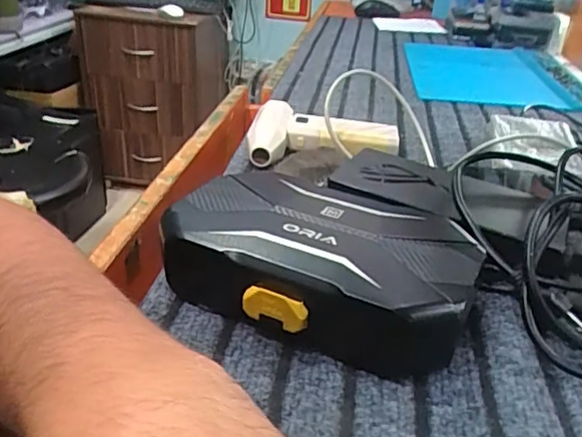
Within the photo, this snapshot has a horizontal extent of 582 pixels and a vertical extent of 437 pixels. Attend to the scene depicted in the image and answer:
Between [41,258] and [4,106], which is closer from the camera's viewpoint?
[41,258]

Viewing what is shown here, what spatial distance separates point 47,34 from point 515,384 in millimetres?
2006

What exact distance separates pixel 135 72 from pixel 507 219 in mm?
1782

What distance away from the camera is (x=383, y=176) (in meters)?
0.420

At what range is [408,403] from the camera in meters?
0.276

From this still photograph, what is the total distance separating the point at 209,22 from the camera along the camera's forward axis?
1997mm

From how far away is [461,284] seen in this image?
288 millimetres

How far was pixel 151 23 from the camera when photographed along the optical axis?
6.037ft

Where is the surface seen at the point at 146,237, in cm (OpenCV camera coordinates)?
(-11.0, 1.4, 43.1)

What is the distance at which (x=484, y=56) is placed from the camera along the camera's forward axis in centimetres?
94.5

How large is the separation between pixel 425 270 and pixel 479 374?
0.204ft

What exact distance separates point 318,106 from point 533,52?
531 millimetres

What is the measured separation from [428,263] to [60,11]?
6.689 ft

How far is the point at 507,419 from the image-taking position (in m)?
0.269

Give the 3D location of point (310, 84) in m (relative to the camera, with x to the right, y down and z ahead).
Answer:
(0.027, -0.191, 0.799)

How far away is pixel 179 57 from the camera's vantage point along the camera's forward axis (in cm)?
193.8

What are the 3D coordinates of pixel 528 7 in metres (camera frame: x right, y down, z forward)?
(0.430, -0.382, 0.999)

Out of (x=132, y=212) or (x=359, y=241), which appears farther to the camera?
(x=132, y=212)

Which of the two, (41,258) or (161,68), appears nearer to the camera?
(41,258)

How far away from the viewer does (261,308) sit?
0.299 m

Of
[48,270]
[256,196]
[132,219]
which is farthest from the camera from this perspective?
[132,219]

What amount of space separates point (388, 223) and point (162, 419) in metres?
0.232

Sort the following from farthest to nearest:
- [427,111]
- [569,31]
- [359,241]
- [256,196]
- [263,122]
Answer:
[569,31]
[427,111]
[263,122]
[256,196]
[359,241]
